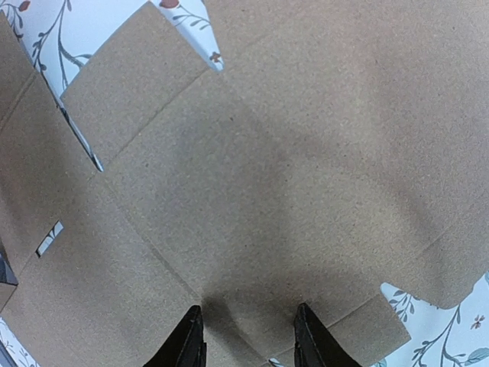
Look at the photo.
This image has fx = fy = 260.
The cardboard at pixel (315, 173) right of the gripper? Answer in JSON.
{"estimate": true}
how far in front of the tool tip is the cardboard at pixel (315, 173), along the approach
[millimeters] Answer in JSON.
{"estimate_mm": 18}
